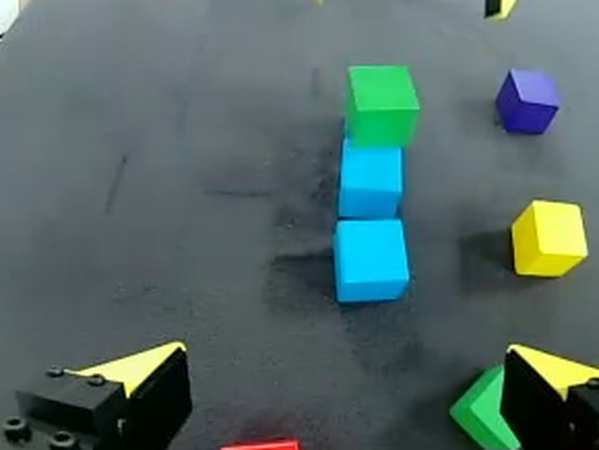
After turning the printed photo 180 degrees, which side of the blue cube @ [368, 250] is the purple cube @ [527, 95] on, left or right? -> Left.
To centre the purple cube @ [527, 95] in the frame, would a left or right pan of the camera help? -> Right.
